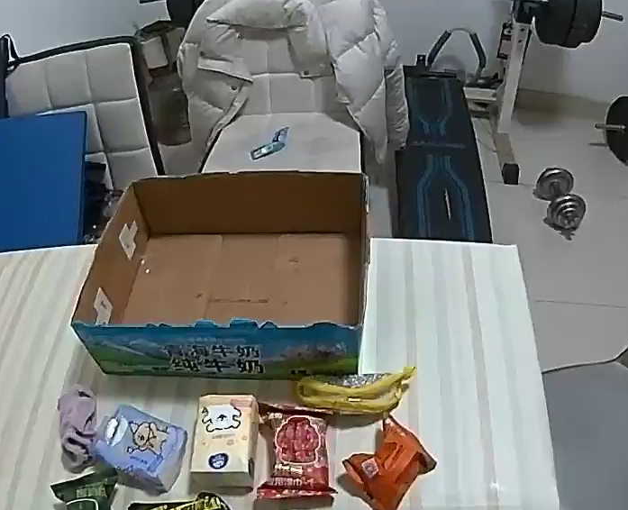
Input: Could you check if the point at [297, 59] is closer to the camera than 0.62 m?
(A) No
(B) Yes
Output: (A)
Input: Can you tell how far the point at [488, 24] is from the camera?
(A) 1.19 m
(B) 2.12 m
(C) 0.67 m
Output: (B)
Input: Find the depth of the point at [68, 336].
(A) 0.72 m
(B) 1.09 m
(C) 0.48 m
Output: (A)
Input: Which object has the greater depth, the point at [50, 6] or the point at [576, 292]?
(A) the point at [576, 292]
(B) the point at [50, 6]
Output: (A)
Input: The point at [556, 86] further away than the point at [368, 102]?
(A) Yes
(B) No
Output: (A)
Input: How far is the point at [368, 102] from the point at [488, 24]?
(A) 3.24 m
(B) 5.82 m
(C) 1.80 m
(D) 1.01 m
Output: (D)
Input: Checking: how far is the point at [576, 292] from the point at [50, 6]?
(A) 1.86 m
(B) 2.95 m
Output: (A)
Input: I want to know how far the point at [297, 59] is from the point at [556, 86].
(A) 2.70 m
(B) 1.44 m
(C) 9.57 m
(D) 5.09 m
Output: (B)
